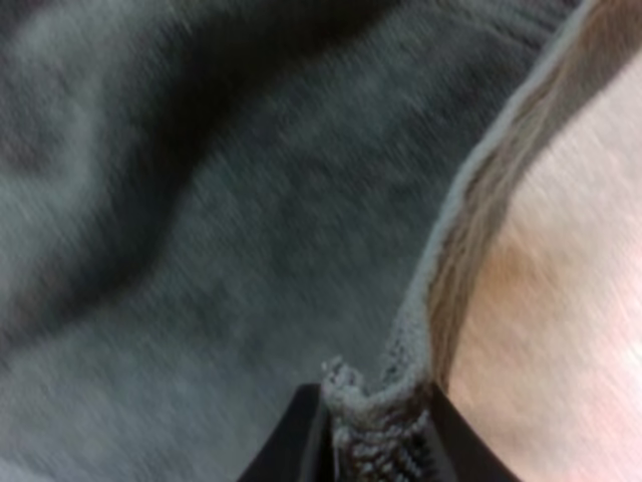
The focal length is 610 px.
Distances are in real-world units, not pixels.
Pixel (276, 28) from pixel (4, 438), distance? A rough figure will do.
Somewhere around 13 cm.

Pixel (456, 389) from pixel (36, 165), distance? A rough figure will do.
Somewhere around 14 cm.

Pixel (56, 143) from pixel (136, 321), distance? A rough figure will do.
Somewhere around 5 cm.

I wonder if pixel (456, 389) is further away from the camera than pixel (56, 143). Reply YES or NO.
YES

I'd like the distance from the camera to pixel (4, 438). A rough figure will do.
About 16 cm from the camera.

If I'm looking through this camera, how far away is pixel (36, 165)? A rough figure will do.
It's 16 cm away.

